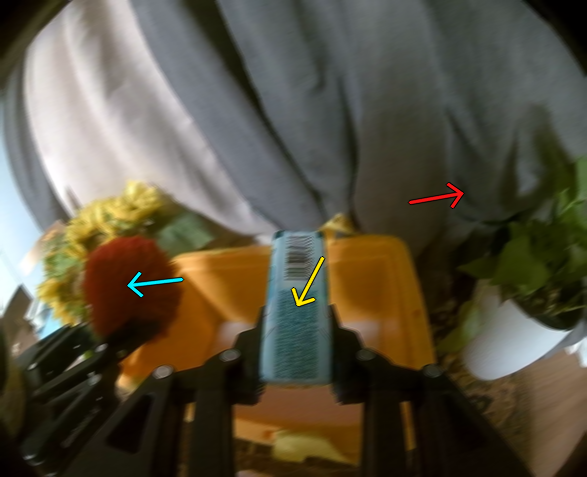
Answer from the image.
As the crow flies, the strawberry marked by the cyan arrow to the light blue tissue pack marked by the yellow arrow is 4.0 inches.
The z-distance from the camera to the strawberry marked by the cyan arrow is 4.2 inches.
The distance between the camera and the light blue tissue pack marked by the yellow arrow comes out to 3.4 inches.
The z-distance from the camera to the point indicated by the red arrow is 10.8 inches.
